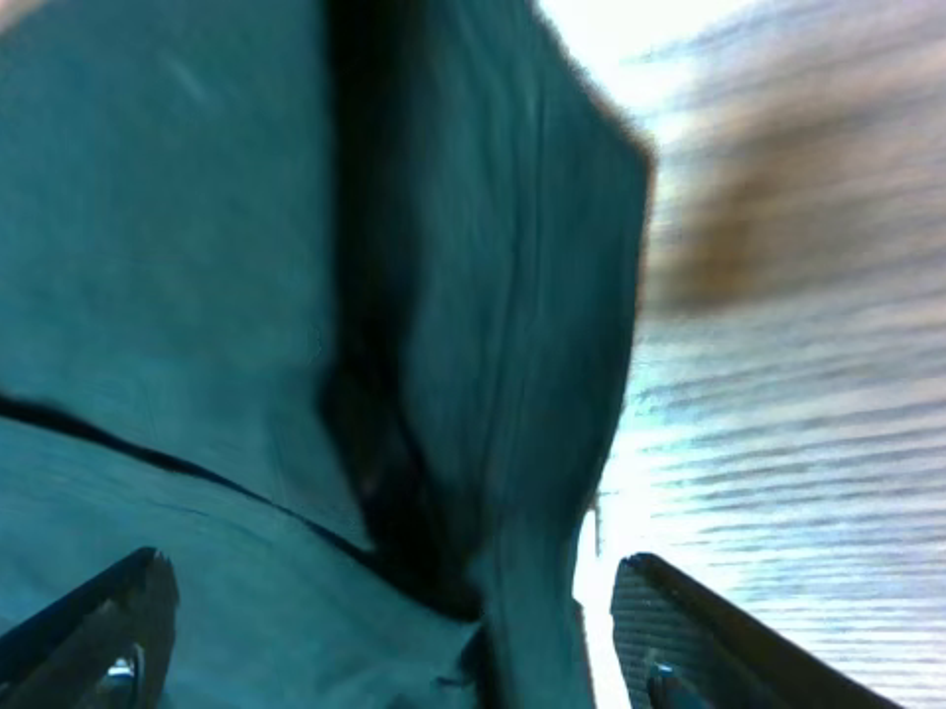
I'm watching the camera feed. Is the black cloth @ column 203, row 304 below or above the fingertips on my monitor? Above.
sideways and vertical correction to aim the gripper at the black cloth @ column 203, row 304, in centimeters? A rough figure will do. Left by 4 cm, up by 2 cm.
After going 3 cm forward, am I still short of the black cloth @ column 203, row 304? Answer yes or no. Yes.
